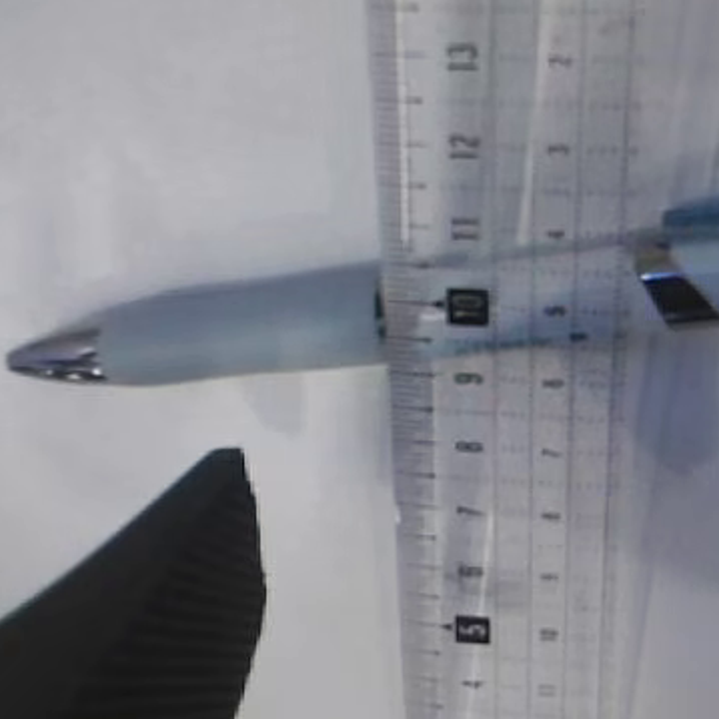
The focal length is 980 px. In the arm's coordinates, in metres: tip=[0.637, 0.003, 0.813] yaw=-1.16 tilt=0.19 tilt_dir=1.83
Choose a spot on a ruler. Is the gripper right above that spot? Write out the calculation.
Ruler: pixel (503, 223)
Going straight down, the gripper lands at: (507, 430)
Error right in the image ≈ -0.001 m
Error up in the image ≈ 0.029 m
Image right, in the arm's axes = (cos(yaw), sin(yaw)) = (cos(-1.16), sin(-1.16)) = (0.399, -0.917)
Image up, in the arm's axes = (-sin(yaw), cos(yaw)) = (0.917, 0.399)
Move = error right × image right + error up × image up = -0.001 × (0.399, -0.917) + 0.029 × (0.917, 0.399) = (0.026, 0.012) m
Target = tip + move = (0.637, 0.003) + (0.026, 0.012) = (0.663, 0.015) m
Distance to move = √(0.026² + 0.012²) = 0.029 m
Lined up (within 0.02 m)? 0.029 ≥ 0.02, so no
